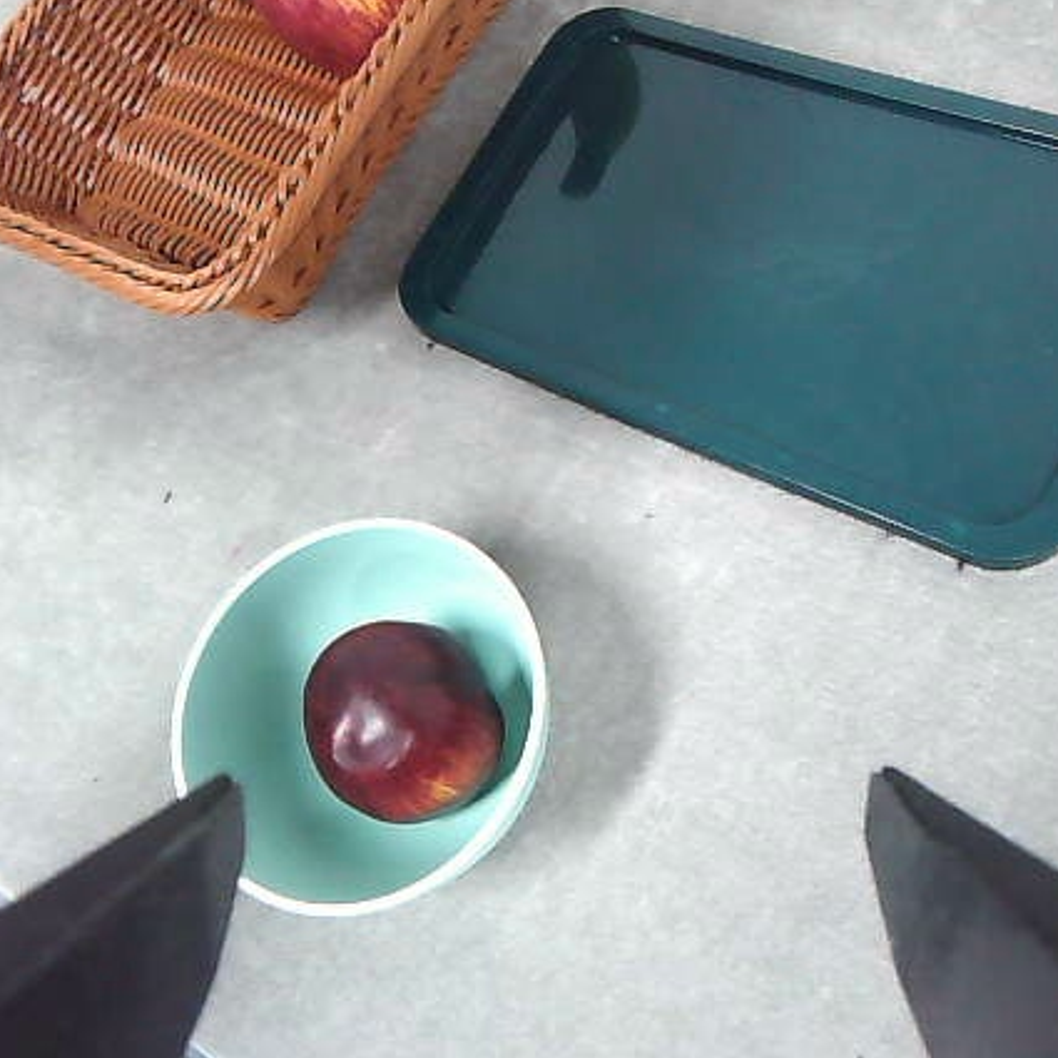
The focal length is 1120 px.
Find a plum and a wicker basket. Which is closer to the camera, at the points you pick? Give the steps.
Plum: pixel (404, 720), depth ≈ 32.8 cm
Wicker basket: pixel (200, 133), depth ≈ 50.6 cm
Comparison: 32.8 < 50.6
Closer to the camera: plum
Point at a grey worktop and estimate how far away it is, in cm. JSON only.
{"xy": [785, 770], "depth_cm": 34.9}
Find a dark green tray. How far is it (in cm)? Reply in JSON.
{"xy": [822, 272], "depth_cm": 40.4}
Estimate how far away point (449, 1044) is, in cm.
34.7
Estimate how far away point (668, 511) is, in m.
0.39
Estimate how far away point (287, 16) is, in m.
0.45
